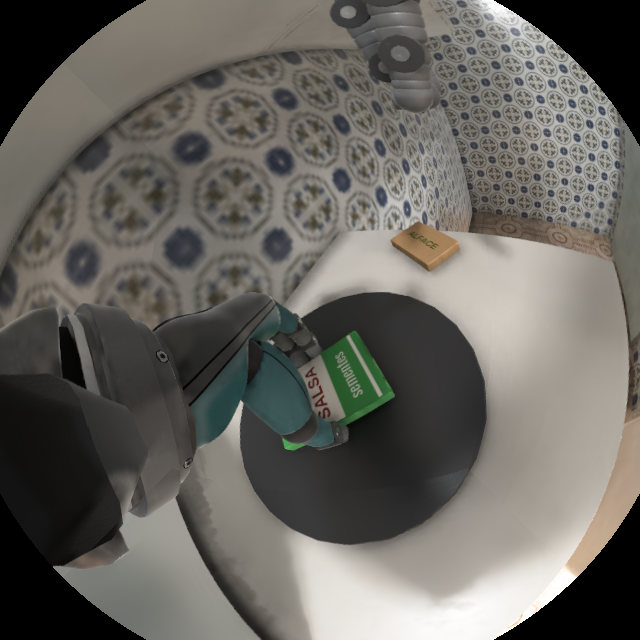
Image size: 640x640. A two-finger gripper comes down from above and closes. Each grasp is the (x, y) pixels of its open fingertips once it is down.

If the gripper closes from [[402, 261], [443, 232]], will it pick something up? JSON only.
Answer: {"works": true}

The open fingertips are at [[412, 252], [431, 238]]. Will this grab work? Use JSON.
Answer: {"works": false, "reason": "too_narrow"}

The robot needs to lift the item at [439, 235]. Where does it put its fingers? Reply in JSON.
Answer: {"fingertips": [[399, 261], [442, 230]]}

